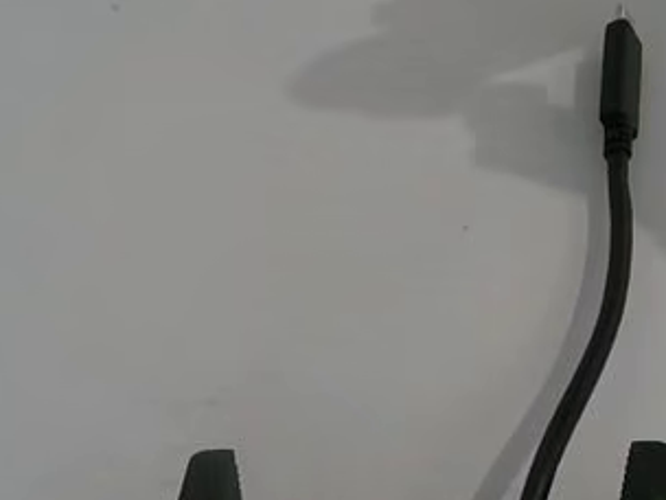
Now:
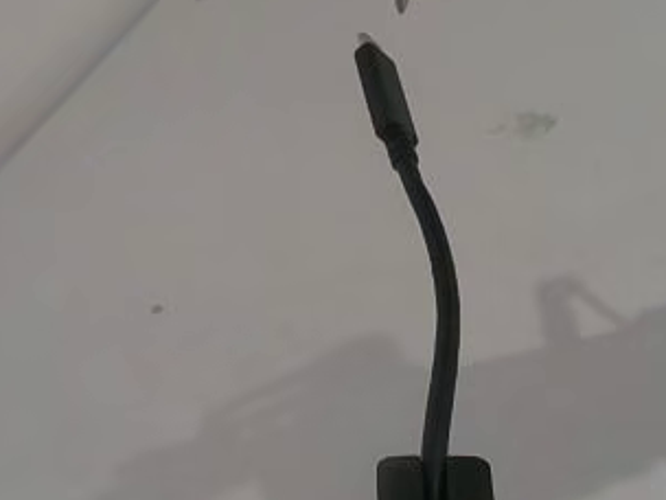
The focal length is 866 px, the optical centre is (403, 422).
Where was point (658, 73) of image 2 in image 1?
out of view
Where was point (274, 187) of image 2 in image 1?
out of view
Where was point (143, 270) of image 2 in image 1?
out of view
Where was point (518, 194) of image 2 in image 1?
out of view
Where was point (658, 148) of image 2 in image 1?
out of view
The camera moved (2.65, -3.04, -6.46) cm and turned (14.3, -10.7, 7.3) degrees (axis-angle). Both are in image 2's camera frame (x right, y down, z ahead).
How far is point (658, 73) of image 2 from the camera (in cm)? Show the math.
Same point in image 1: out of view, so can't triangulate
Depth by eye ≈ 42.9 cm
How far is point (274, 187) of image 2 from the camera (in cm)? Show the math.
Same point in image 1: out of view, so can't triangulate
Depth by eye ≈ 45.6 cm
